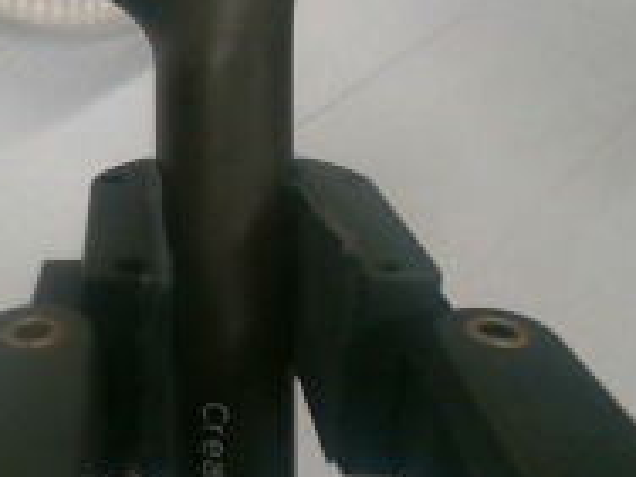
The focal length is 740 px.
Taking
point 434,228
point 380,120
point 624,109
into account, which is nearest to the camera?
point 434,228

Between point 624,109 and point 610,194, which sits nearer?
point 610,194

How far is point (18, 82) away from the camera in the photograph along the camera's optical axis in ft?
0.93

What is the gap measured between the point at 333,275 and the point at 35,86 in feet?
0.77

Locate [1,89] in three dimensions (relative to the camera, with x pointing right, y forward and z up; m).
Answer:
(-0.125, 0.278, 0.060)

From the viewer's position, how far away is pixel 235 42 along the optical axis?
0.318ft

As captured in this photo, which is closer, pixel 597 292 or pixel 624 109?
pixel 597 292

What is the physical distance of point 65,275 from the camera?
0.295 feet

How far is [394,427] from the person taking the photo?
3.52 inches

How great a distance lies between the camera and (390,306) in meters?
0.08

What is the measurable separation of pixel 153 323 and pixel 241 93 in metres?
0.03

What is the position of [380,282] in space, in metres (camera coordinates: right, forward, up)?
(0.006, 0.083, -0.005)

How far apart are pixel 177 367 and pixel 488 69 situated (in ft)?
1.03

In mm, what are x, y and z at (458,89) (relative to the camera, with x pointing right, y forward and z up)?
(62, 361, 67)

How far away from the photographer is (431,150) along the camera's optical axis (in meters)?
0.33

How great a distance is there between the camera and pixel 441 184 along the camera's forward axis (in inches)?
12.67

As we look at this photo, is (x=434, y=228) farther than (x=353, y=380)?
Yes

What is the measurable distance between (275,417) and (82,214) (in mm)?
181

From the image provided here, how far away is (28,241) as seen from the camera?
24.3 centimetres

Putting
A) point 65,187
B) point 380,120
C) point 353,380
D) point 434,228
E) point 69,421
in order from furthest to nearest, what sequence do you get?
point 380,120 > point 434,228 > point 65,187 > point 353,380 > point 69,421

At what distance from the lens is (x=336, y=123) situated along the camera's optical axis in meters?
0.32

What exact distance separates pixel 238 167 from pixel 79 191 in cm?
18.3
